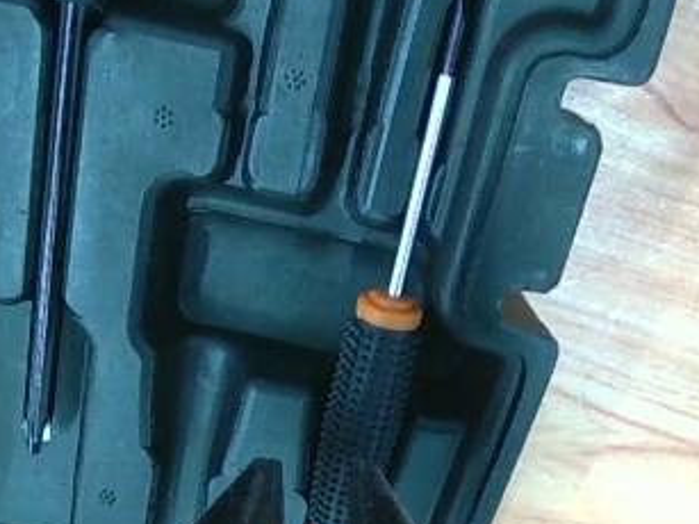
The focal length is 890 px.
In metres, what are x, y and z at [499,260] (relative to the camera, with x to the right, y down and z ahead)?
(0.023, 0.000, 0.138)

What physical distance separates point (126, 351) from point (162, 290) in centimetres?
1.3

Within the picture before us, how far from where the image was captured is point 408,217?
0.14 meters

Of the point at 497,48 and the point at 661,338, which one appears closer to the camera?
the point at 497,48

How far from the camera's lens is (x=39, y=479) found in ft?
0.57

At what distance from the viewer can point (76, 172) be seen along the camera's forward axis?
147 mm

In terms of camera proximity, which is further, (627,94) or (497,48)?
(627,94)

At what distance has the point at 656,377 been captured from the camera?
0.585ft

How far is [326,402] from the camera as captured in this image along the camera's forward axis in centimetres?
15.8

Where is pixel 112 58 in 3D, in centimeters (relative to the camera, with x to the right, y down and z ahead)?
(-3.7, -3.1, 14.1)

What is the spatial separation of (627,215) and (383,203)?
5.3 cm

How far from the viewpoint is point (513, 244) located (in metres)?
0.14

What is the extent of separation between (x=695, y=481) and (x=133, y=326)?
4.76 inches

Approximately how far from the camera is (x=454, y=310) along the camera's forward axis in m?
0.14

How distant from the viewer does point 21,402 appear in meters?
0.17

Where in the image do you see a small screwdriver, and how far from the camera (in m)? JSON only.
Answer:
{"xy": [363, 397], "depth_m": 0.152}

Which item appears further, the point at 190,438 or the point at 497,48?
the point at 190,438
